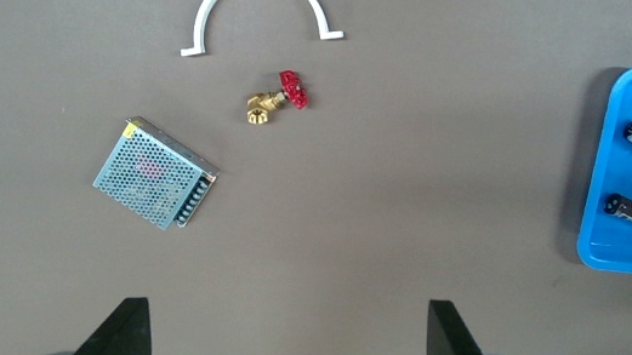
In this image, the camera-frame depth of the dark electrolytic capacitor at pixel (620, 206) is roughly 592 mm.
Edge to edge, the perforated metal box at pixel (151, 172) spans 127 mm.
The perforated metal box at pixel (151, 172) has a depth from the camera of 595 mm.
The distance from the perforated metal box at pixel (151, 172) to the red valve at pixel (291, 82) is 213 mm.
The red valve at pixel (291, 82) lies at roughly 562 mm from the camera.
